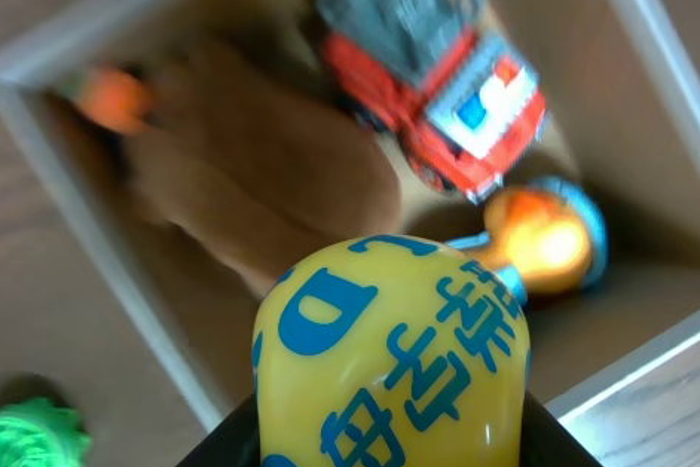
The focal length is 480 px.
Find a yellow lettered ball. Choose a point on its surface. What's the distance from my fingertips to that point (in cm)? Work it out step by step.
Where the fingertips would meet: pixel (377, 405), depth ≈ 9.5 cm
Yellow lettered ball: pixel (394, 344), depth ≈ 6.4 cm
Forward = object depth - fingertip depth = 6.4 - 9.5 = -3.1 cm
Right of the fingertips ≈ 0.3 cm
Down from the fingertips ≈ -1.9 cm
Straight-line distance = √(forward² + right² + down²) = √((-3.1)² + 0.3² + (-1.9)²) = 3.6 cm
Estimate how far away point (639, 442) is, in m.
0.269
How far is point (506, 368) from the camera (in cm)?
6.8
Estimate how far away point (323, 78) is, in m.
0.236
